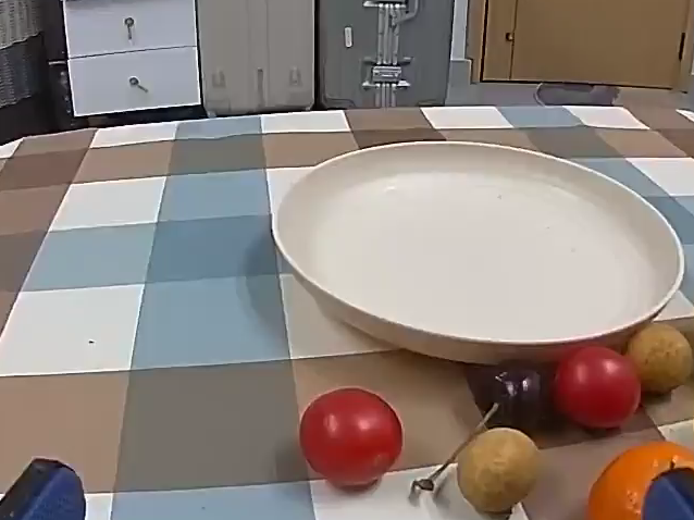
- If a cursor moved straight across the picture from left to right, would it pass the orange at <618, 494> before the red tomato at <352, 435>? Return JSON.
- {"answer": "no"}
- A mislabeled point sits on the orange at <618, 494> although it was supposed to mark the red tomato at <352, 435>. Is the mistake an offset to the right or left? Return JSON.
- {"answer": "right"}
